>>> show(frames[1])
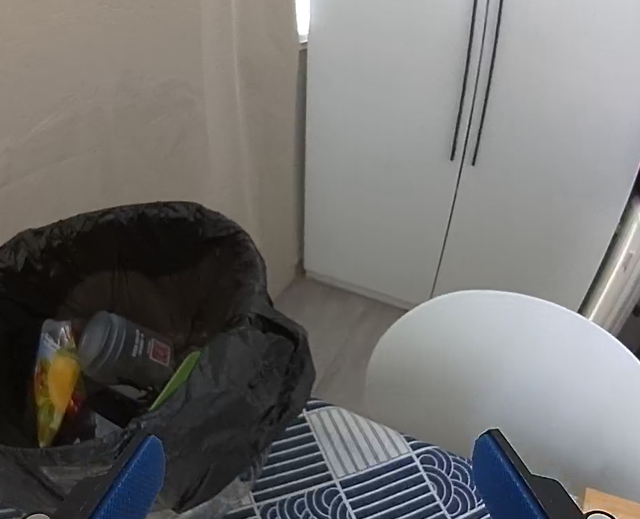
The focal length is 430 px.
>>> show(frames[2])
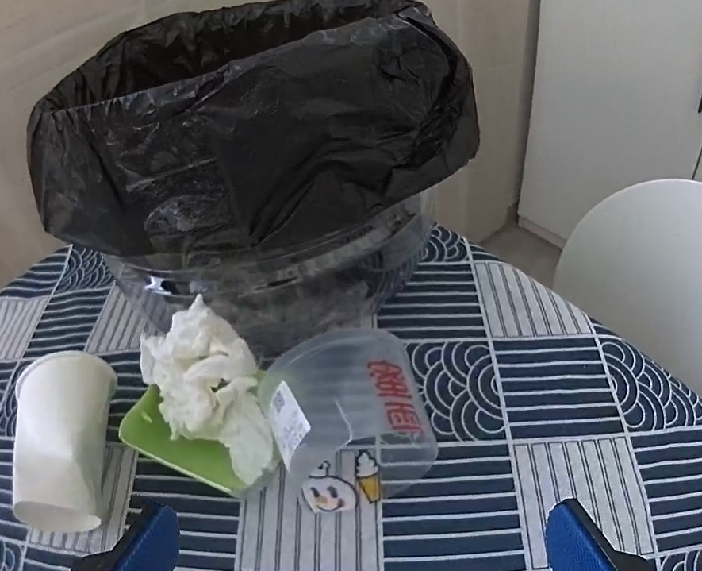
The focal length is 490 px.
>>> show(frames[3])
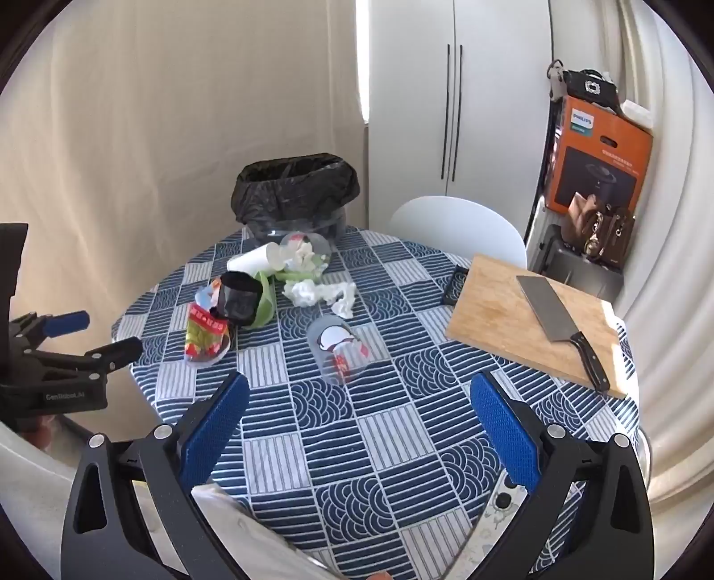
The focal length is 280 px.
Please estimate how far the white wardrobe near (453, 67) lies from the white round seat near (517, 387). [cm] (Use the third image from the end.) 89 centimetres or so.
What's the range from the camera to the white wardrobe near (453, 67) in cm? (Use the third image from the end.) Close to 103 centimetres.
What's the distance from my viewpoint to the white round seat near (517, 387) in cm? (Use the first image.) 44 centimetres from the camera.
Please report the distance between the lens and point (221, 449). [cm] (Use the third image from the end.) Around 19 centimetres.
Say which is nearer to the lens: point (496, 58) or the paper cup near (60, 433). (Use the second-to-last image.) Should be the paper cup near (60, 433).
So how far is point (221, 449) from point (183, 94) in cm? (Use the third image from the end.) approx 78 centimetres
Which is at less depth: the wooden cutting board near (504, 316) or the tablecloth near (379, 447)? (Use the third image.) The tablecloth is in front.
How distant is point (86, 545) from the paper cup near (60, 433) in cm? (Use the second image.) They're about 7 centimetres apart.
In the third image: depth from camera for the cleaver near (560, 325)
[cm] I'd say 37 centimetres.
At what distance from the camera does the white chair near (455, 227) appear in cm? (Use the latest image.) 67 centimetres.
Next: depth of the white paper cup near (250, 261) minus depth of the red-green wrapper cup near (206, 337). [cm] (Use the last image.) 7 centimetres more distance.
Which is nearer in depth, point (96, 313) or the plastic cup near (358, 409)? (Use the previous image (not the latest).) The plastic cup near (358, 409), it seems.
